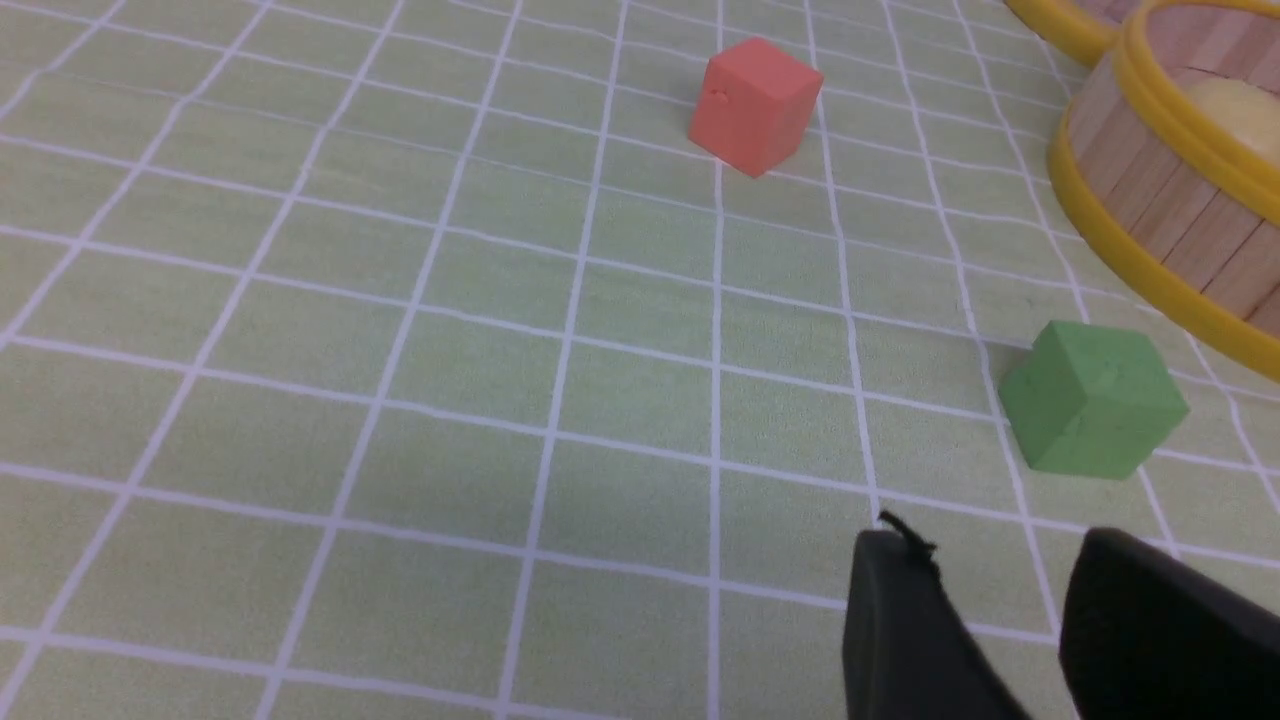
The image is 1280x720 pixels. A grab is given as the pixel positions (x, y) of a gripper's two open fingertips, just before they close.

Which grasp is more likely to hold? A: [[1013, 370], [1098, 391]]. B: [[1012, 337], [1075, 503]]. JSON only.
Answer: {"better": "B", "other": "too_narrow"}

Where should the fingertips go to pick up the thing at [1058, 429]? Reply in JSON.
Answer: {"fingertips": [[962, 403], [1197, 470]]}

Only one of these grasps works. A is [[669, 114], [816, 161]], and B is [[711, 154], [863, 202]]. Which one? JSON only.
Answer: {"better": "A", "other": "slips"}

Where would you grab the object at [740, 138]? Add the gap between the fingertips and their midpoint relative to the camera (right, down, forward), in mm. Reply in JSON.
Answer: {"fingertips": [[693, 96], [804, 163]], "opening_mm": 57, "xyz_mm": [42, -100, 373]}

